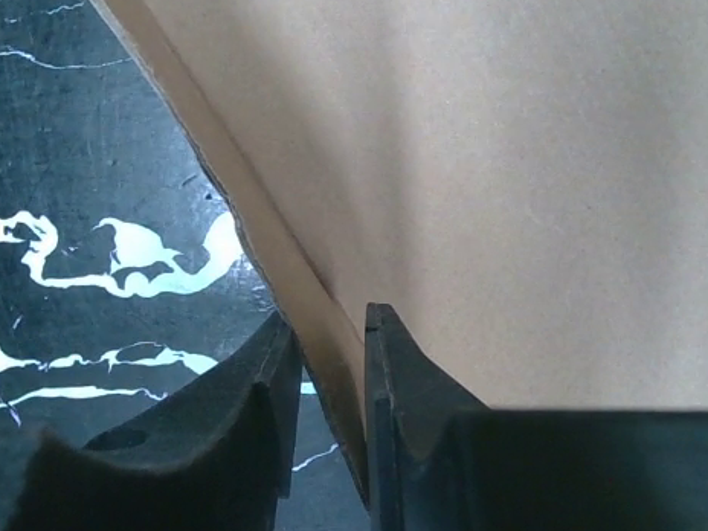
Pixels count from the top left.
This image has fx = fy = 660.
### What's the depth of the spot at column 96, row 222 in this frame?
Around 187 millimetres

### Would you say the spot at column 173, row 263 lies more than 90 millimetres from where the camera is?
Yes

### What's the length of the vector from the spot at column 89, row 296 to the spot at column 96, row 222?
Around 22 millimetres

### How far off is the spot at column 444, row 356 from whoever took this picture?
Around 186 millimetres

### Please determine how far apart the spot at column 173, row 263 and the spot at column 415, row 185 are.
Around 72 millimetres

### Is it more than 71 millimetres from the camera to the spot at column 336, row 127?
Yes

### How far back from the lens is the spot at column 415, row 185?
Around 176 millimetres

